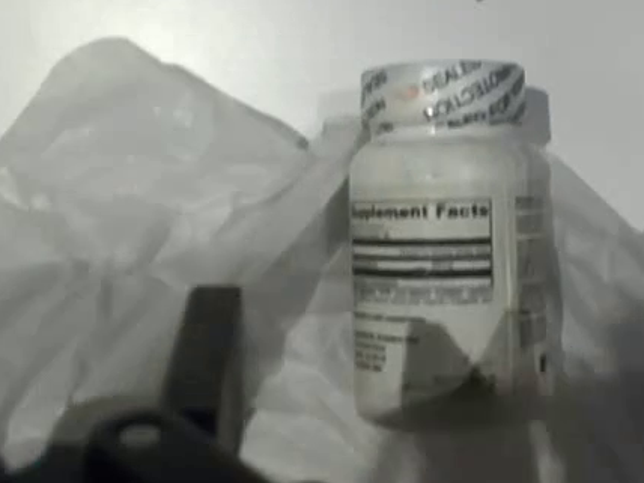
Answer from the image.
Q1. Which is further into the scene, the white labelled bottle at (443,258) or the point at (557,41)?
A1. the point at (557,41)

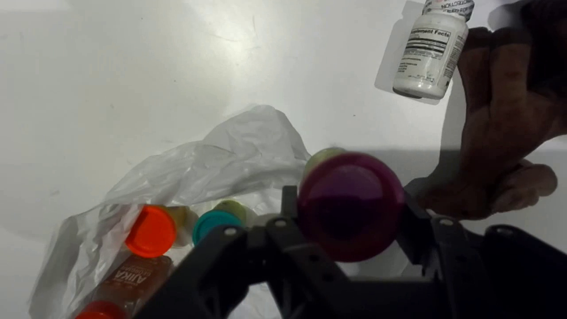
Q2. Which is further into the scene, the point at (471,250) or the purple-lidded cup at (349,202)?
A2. the purple-lidded cup at (349,202)

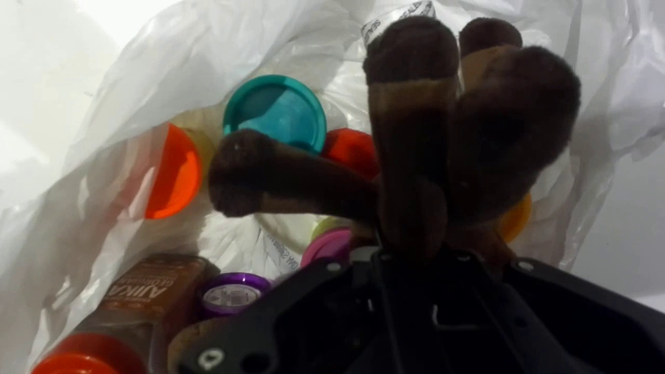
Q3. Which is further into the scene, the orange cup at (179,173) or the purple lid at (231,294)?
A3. the purple lid

